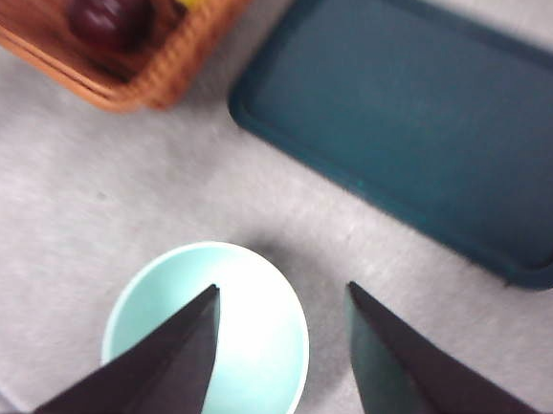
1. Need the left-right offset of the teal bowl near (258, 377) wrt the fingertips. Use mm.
15 mm to the left.
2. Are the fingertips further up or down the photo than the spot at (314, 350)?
Up.
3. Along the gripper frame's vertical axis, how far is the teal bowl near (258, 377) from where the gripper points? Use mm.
141 mm down.
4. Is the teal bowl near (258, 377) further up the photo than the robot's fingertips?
No.
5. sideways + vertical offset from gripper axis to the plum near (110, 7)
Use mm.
127 mm to the left; 86 mm up.
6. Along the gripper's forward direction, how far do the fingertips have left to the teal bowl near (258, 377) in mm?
116 mm.
